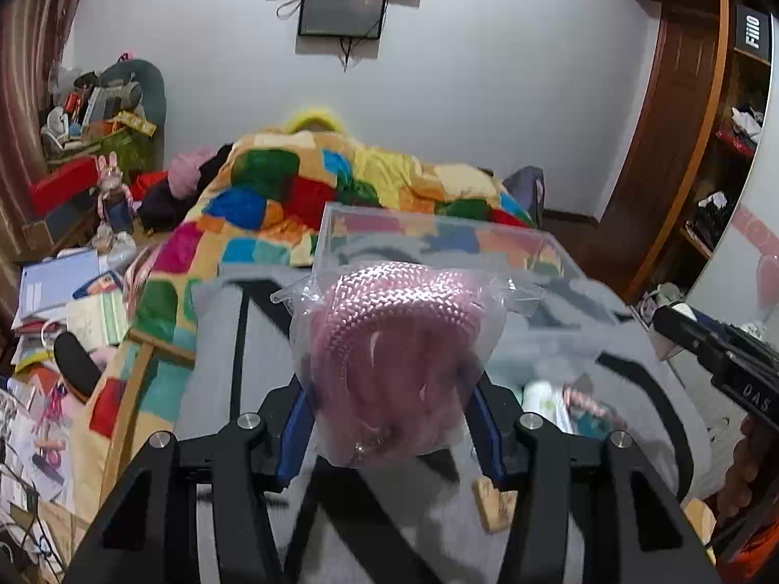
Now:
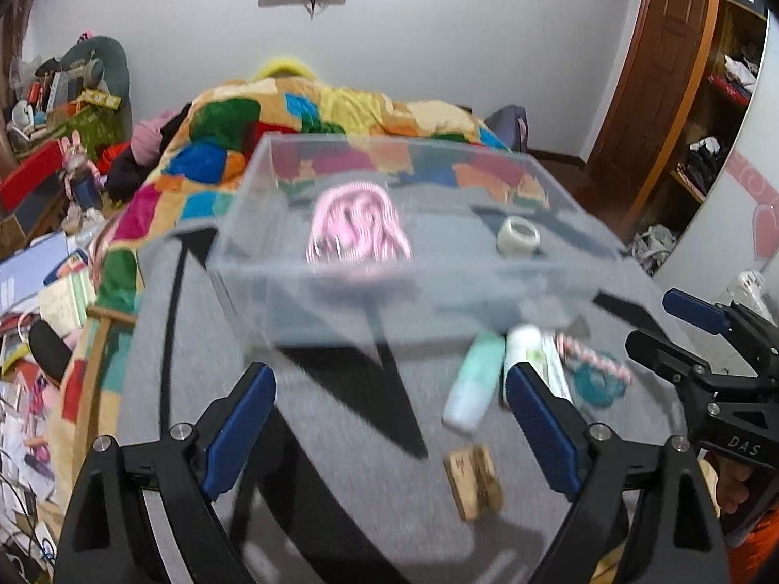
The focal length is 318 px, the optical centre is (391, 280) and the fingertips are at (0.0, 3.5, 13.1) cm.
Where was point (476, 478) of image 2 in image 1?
[498, 498]
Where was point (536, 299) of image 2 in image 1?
[548, 359]
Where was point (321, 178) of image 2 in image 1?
[356, 237]
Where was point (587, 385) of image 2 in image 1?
[588, 429]
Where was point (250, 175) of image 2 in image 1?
[321, 246]
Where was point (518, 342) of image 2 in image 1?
[533, 394]
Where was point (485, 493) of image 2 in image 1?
[504, 510]
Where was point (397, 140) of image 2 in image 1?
[428, 210]
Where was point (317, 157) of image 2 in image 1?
[359, 222]
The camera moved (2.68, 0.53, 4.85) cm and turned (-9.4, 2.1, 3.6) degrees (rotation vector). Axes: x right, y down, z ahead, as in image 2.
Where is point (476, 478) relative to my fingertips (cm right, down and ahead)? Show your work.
In image 1: (498, 498)
Lens distortion: too large to triangulate
Estimated depth ≈ 13.8 cm
Right of the camera ≈ 4.5 cm
Down from the camera ≈ 10.4 cm
From the fingertips = (right, down, depth) - fingertips = (4.5, 10.4, 13.8) - (0.0, 3.5, 13.1) = (4.5, 6.9, 0.7) cm
If I closed now, would that point be between the fingertips? no
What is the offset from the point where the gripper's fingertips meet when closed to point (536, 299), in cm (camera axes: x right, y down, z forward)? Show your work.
In image 1: (548, 359)
Lens distortion: too large to triangulate
Estimated depth ≈ 19.2 cm
Right of the camera ≈ 9.5 cm
Down from the camera ≈ 1.3 cm
From the fingertips = (right, down, depth) - fingertips = (9.5, 1.3, 19.2) - (0.0, 3.5, 13.1) = (9.5, -2.2, 6.1) cm
If I closed now, would that point be between the fingertips? no
